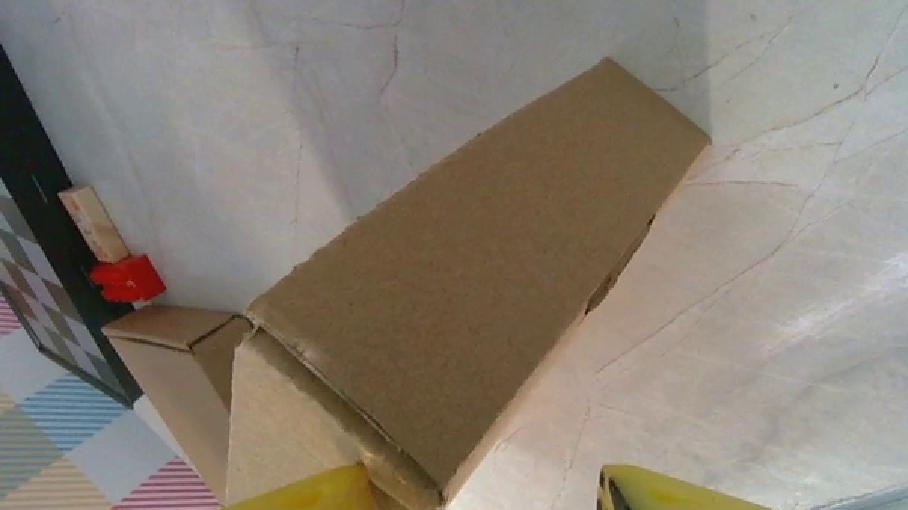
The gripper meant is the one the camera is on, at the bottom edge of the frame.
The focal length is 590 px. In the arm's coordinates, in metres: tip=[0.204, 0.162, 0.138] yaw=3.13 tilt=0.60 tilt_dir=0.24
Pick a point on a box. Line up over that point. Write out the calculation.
Box: at (394, 346)
Spot straight below the gripper: (715, 184)
Offset right in the picture ≈ -0.017 m
Offset up in the picture ≈ 0.022 m (measured parallel to the ground, though from here the point appears below the landing spot)
Picture right, in the arm's axes = (cos(yaw), sin(yaw)) = (cos(3.13), sin(3.13)) = (-1.000, 0.012)
Picture up, in the arm's axes = (-sin(yaw), cos(yaw)) = (-0.012, -1.000)
Move = offset right × picture right + offset up × picture up = -0.017 × (-1.000, 0.012) + 0.022 × (-0.012, -1.000) = (0.017, -0.022) m
New position = tip + move = (0.204, 0.162) + (0.017, -0.022) = (0.221, 0.140) m
Length of the move = √(0.017² + (-0.022)²) = 0.028 m
Lined up already (within 0.02 m)? 0.028 ≥ 0.02, so no
